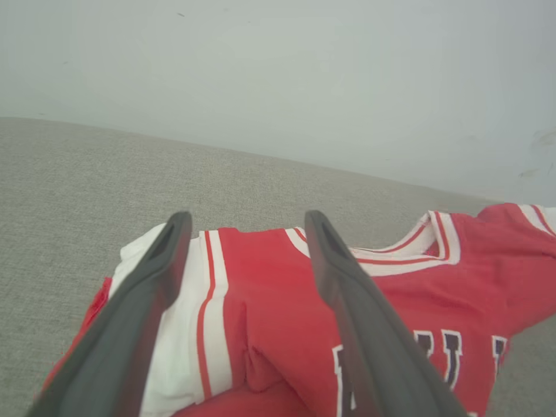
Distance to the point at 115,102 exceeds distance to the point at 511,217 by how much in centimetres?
How much farther the point at 115,102 is than the point at 511,217 from the camera: 28.2 cm.
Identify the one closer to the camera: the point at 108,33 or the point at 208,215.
Of the point at 208,215 and the point at 108,33, the one nearer the lens is the point at 208,215.
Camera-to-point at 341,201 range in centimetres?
Judging by eye, the point at 341,201 is 37.0 cm from the camera.
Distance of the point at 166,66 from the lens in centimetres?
The point at 166,66 sits 50.7 cm from the camera.
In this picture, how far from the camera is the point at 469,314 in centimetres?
The point at 469,314 appears at a camera distance of 19.1 cm.
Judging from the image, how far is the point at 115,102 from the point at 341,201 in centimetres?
The Euclidean distance from the point at 115,102 to the point at 341,201 measures 47.3 cm.
